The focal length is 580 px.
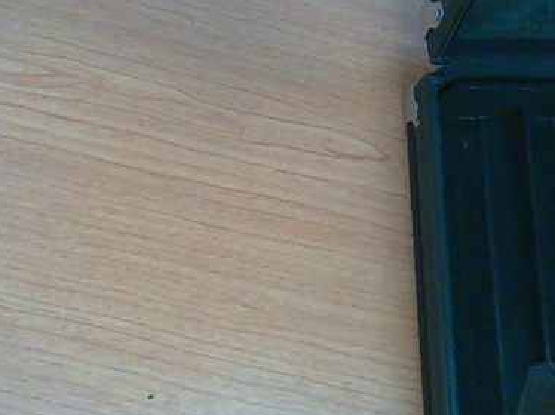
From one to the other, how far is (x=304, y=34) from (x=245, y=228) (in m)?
0.105

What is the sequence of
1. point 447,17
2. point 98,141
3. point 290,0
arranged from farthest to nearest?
point 290,0
point 98,141
point 447,17

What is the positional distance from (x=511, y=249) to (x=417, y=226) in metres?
0.045

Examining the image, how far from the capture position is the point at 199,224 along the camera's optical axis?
278 mm

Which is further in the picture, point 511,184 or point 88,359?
point 511,184

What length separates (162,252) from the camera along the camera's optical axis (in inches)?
10.78

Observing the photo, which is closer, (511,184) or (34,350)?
(34,350)

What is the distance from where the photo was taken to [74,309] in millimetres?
265

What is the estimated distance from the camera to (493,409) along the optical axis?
10.71 inches

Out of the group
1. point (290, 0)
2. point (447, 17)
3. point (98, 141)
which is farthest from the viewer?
point (290, 0)

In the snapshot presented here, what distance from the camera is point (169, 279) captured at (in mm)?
273

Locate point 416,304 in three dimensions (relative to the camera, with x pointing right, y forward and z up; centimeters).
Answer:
(6.7, 28.8, -4.7)

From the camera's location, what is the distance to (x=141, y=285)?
27.0 cm

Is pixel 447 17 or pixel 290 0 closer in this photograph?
pixel 447 17

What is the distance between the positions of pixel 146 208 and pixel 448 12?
0.163 meters

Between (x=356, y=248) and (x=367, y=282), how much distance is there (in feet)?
0.057

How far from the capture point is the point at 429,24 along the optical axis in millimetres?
307

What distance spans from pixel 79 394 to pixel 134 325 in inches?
1.53

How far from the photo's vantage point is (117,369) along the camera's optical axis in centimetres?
26.4

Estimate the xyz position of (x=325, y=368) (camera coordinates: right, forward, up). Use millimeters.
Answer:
(23, 278, -76)

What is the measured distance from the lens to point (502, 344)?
27.7 centimetres

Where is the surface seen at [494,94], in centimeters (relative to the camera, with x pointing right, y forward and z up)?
(10.2, 27.6, 5.4)

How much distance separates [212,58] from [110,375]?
160mm
